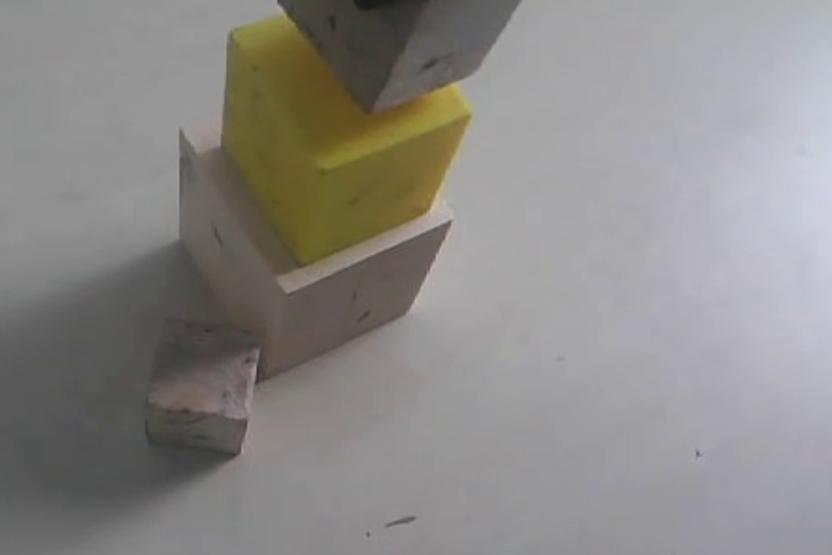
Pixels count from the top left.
What does the small cube seen at <202, 380> measure across in centimeters? Round it.
approx. 4 centimetres

Depth estimate for the small cube seen at <202, 380>, please. Give it in centimeters. Round it.
approx. 36 centimetres

distance from camera to the yellow cube seen at <336, 172> in centimeters? Round it.
approx. 30 centimetres

